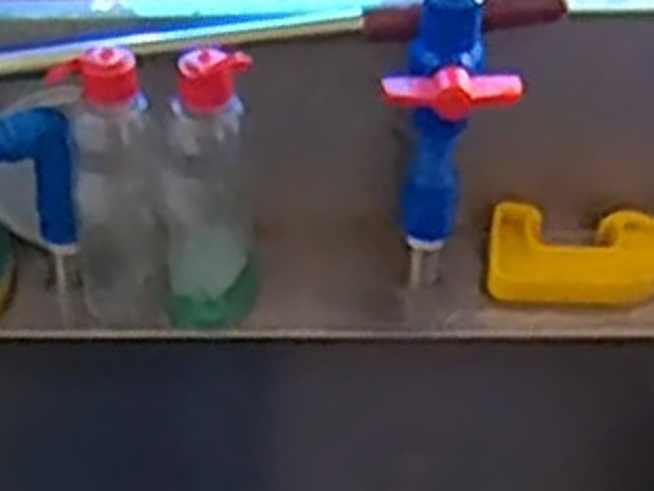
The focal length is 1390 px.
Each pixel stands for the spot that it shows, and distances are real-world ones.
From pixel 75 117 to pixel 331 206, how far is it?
16.6cm

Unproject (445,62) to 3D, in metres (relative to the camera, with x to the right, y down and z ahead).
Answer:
(0.057, -0.090, 0.701)

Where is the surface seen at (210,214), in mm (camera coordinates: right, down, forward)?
(-62, -17, 746)

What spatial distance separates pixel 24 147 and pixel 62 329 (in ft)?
0.39

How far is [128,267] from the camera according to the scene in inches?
29.38

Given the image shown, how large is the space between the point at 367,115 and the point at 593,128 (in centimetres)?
15.0

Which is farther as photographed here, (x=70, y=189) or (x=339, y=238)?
(x=339, y=238)

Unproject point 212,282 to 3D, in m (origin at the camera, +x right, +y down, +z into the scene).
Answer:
(-0.062, 0.020, 0.754)

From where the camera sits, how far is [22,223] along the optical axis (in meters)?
0.80

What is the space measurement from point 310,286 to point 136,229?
0.12m

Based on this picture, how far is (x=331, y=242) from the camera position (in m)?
0.81

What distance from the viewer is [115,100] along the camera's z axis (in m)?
0.70

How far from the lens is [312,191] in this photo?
0.80 meters

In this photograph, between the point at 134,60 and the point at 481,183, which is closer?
the point at 134,60

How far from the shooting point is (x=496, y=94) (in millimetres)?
704

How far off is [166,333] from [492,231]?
197 millimetres

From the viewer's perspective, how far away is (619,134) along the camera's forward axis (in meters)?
0.86

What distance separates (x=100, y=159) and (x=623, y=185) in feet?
1.08

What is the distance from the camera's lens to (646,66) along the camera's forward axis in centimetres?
85.0

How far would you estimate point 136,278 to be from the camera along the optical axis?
29.56 inches
